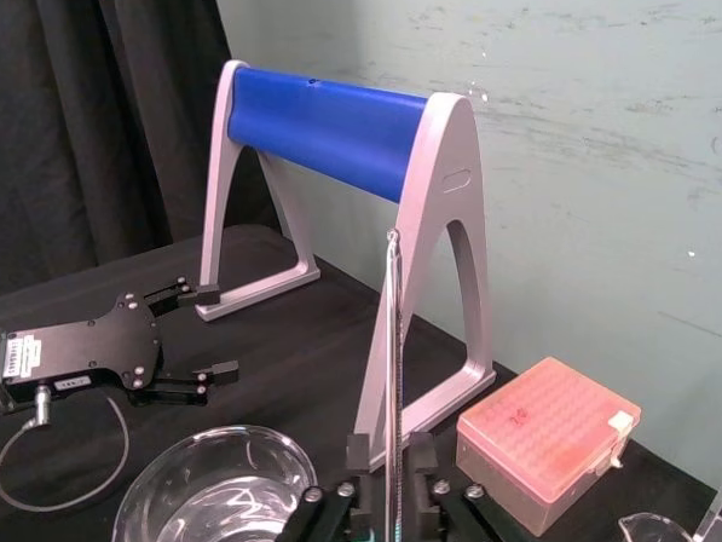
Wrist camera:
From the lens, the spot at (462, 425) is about 0.353m away.
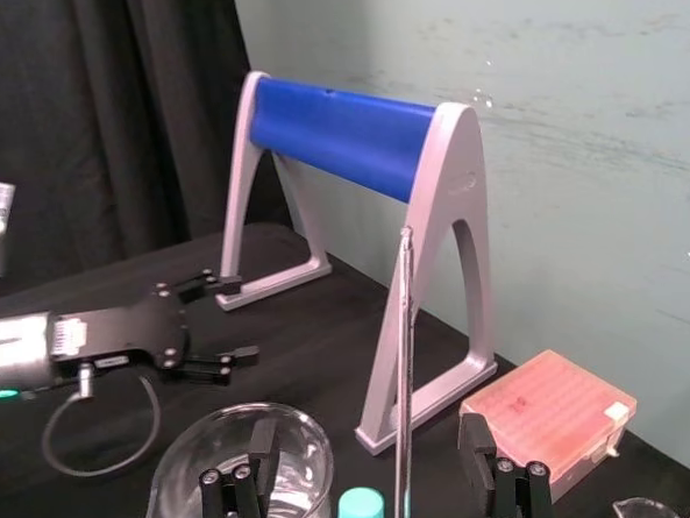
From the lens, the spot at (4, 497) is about 0.362m away.
